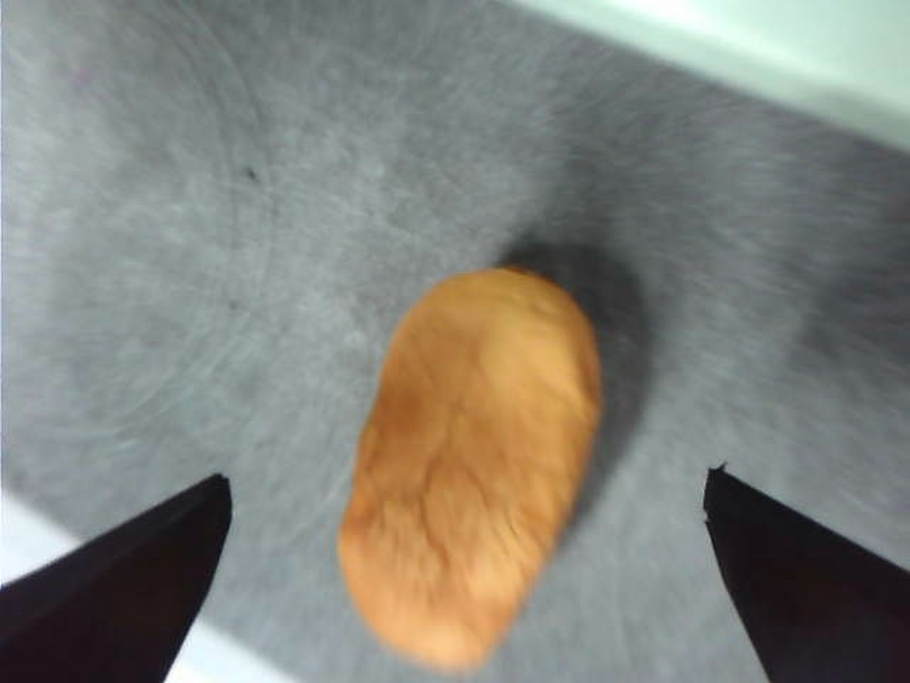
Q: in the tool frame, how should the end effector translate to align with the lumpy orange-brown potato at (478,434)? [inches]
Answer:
Slide 0.1 in right and 0.2 in up.
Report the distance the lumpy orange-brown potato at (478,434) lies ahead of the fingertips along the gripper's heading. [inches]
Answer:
Close to 0.5 in.
